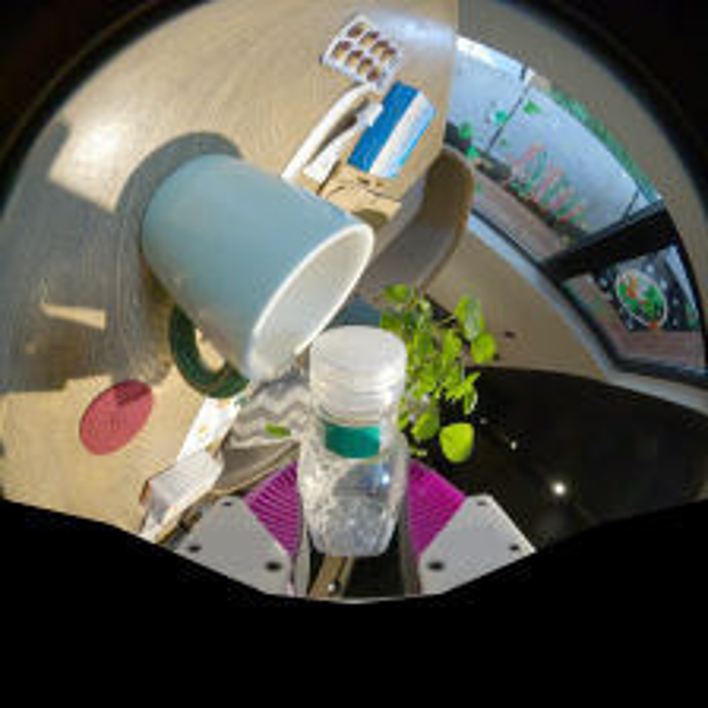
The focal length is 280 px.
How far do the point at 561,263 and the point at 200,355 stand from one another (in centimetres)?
169.9

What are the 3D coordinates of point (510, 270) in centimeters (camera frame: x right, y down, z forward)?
(98.6, -52.4, 149.3)

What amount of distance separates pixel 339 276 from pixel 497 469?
418.8 centimetres

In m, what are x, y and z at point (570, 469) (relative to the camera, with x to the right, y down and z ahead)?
(2.421, 1.303, 2.136)

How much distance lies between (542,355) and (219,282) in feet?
9.581

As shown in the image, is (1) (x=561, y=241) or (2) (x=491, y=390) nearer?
(1) (x=561, y=241)

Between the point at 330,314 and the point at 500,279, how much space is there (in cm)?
192.5

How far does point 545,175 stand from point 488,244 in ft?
2.314

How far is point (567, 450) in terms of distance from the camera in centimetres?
225.1

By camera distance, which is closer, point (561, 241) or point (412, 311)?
point (412, 311)

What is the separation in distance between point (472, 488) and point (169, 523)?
4.271m

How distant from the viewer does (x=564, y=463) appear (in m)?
2.248

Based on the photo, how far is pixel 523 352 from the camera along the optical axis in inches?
105.82

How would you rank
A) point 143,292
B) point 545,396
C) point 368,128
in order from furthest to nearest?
point 545,396 > point 368,128 > point 143,292

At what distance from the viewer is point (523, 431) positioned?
10.191 feet

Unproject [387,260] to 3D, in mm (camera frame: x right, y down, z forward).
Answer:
(165, -467, 1340)

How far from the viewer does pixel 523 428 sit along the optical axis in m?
3.129

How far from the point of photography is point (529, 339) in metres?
2.233

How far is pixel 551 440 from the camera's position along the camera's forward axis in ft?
8.312

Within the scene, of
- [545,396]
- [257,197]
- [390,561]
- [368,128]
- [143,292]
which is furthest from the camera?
[390,561]

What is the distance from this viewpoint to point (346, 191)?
0.225m

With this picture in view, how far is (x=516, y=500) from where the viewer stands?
2.767 meters

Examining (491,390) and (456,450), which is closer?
(456,450)
